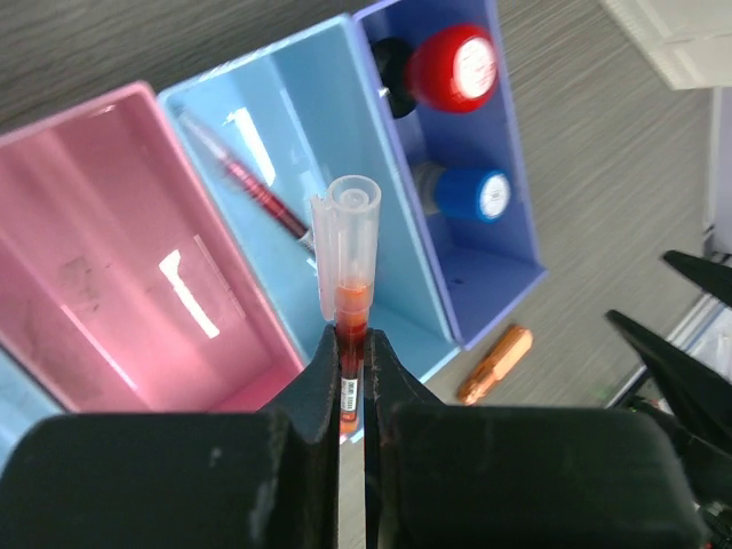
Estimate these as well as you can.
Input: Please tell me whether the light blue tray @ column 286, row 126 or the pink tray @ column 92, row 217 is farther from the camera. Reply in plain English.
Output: In terms of distance to the camera, between the light blue tray @ column 286, row 126 and the pink tray @ column 92, row 217 the larger belongs to the light blue tray.
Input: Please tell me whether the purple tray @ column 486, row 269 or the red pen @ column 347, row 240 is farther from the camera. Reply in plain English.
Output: In terms of distance to the camera, between the purple tray @ column 486, row 269 and the red pen @ column 347, row 240 the larger belongs to the purple tray.
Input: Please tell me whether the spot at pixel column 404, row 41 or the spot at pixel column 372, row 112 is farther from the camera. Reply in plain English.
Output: In terms of distance to the camera, between the spot at pixel column 404, row 41 and the spot at pixel column 372, row 112 the larger belongs to the spot at pixel column 404, row 41.
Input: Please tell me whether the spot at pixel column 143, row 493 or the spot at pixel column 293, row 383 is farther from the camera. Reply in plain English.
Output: In terms of distance to the camera, between the spot at pixel column 143, row 493 and the spot at pixel column 293, row 383 the larger belongs to the spot at pixel column 293, row 383.
